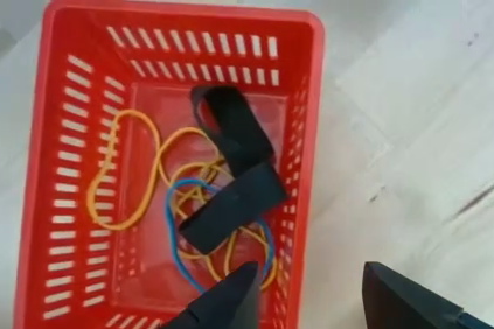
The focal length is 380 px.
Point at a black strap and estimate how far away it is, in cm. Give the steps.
Position in the image: (252, 194)
Edge pixels: (186, 241), (278, 177)
Size in pixels = √((278 − 186)² + (241 − 177)²) = 112 px
Actual size ≈ 5.3 cm
Distance from the camera = focal length × actual size / size in pixels = 380 × 5.3 / 112 = 18.0 cm
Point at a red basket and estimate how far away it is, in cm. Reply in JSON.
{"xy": [127, 53], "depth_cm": 17.8}
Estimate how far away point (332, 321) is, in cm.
20.1
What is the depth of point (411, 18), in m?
0.20
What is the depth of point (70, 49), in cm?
16.1
